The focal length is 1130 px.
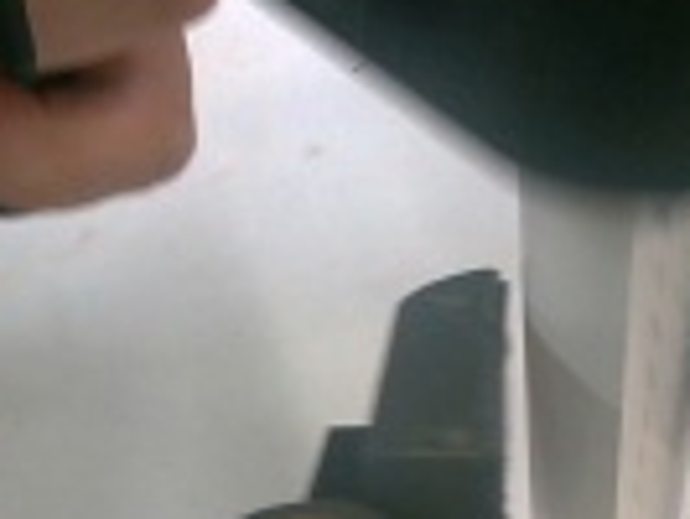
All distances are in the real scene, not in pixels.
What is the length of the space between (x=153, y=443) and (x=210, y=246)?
6.5 cm

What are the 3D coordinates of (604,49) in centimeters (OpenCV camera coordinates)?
(1.4, -1.1, 6.0)

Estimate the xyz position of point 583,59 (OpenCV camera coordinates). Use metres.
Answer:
(0.013, -0.011, 0.061)

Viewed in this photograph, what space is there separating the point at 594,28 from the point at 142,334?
246 mm

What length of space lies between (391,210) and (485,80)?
237 millimetres

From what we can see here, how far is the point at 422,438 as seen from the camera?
0.079 meters

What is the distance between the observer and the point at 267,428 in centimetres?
26.3

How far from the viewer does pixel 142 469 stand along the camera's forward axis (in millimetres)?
264

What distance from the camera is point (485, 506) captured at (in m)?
0.076

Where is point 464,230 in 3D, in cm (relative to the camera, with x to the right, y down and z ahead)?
(3.2, -0.7, 29.3)

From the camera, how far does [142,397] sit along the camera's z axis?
0.280 meters

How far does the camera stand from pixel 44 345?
0.303m

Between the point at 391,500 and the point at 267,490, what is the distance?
0.176 metres

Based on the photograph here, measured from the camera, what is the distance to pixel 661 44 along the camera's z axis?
0.058 m

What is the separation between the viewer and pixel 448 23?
6.9 centimetres

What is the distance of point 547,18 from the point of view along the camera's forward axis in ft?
0.201
